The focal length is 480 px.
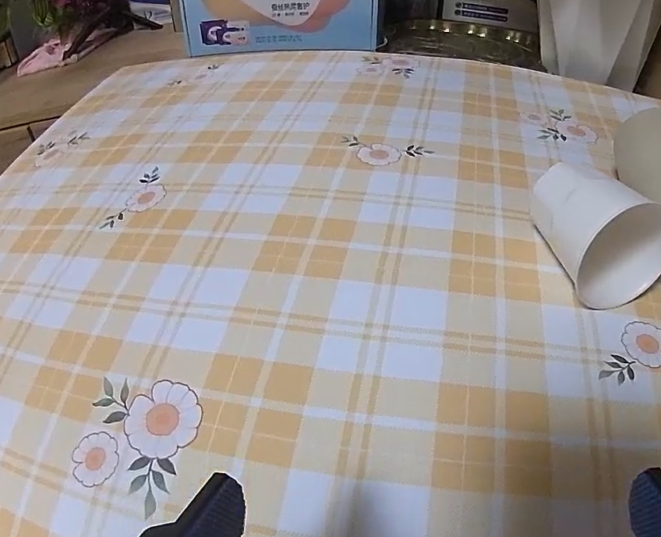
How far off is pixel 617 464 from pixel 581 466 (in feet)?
0.058

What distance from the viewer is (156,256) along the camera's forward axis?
276mm

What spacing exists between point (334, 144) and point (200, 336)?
18.4 cm

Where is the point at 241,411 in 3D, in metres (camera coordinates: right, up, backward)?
(-0.040, -0.060, -0.199)

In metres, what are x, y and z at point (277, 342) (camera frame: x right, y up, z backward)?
(-0.025, -0.034, -0.224)

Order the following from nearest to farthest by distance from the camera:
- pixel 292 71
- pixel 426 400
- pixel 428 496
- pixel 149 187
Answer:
pixel 428 496
pixel 426 400
pixel 149 187
pixel 292 71

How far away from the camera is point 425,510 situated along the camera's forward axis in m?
0.161

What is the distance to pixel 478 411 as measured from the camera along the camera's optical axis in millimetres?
188

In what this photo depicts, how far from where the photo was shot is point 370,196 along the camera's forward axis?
300 mm

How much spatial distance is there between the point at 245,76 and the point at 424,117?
205 millimetres

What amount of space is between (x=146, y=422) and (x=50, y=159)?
1.068 feet

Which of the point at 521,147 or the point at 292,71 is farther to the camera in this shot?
the point at 292,71

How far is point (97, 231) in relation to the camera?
0.304 metres

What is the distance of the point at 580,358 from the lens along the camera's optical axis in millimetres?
202

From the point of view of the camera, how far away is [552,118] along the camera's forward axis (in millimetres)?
378

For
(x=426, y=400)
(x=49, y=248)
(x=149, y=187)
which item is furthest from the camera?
(x=149, y=187)

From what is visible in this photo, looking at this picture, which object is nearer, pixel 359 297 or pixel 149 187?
pixel 359 297

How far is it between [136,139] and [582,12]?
1.491 ft

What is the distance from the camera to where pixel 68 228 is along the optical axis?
311 millimetres

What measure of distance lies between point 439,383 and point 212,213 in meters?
0.180

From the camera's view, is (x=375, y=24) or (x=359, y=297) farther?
(x=375, y=24)

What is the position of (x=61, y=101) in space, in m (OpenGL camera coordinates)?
(-0.416, 0.259, -0.615)

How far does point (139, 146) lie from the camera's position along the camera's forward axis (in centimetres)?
38.2
